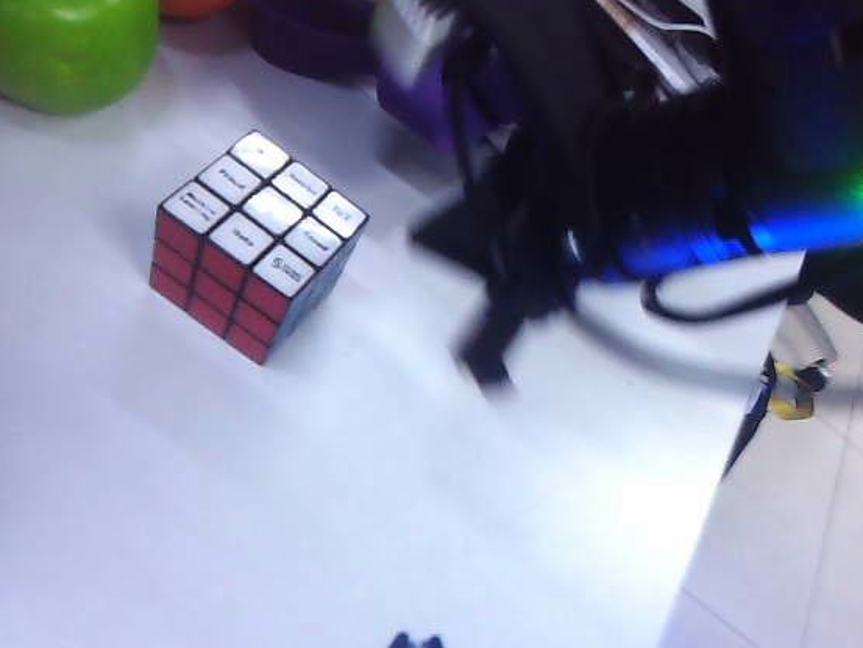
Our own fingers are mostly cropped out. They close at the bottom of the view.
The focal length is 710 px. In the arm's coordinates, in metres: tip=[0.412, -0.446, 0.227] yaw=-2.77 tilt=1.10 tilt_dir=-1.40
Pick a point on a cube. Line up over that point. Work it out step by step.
Cube: pixel (256, 239)
Where the gripper would land: below the picture
Gap right in the picture: about -0.036 m
Gap up in the picture: about 0.157 m
Picture right, in the arm's axes = (cos(yaw), sin(yaw)) = (cos(-2.77), sin(-2.77)) = (-0.932, -0.363)
Picture up, in the arm's axes = (-sin(yaw), cos(yaw)) = (0.363, -0.932)
Move = gap right * picture right + gap up * picture up = -0.036 * (-0.932, -0.363) + 0.157 * (0.363, -0.932) = (0.091, -0.133) m
Goal = tip + move = (0.412, -0.446) + (0.091, -0.133) = (0.503, -0.579) m
Length of the move = sqrt(0.091^2 + (-0.133)^2) = 0.161 m
Lined up already (within 0.02 m)? 0.161 >= 0.02, so no
